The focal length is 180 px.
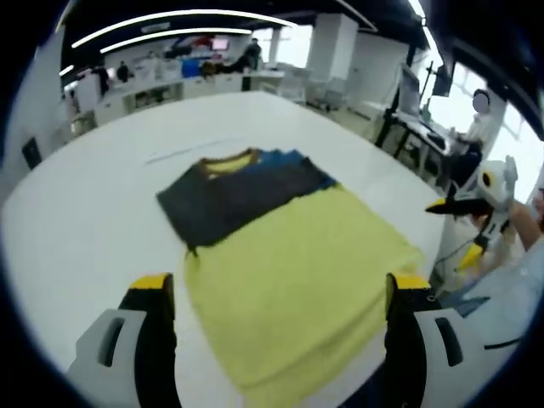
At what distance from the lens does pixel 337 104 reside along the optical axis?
2890mm

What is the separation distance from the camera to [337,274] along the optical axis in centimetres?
22.9

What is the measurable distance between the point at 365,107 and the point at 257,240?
493.5 centimetres

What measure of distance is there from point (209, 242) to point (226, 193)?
10.2 centimetres

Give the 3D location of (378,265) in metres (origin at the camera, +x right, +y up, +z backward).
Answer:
(0.160, -0.106, -0.244)

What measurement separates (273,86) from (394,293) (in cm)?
232.2

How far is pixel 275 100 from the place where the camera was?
34.47 inches

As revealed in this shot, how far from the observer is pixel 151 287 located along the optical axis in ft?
0.241

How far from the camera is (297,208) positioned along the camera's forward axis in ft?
1.021

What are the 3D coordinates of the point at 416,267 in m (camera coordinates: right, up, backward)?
(0.253, -0.125, -0.244)

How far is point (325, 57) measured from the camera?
304.8 cm

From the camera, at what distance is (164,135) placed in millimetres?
456

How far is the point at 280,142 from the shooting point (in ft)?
1.615

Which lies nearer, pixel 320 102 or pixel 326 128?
pixel 326 128

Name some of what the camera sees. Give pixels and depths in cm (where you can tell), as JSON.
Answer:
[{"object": "seated person", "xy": [480, 127]}, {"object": "blue sleeve", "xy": [293, 160], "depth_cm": 41.2}, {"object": "white table", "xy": [76, 229]}]

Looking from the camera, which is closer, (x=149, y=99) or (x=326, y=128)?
(x=326, y=128)

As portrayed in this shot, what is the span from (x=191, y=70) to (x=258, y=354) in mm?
2561

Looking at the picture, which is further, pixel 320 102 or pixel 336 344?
pixel 320 102
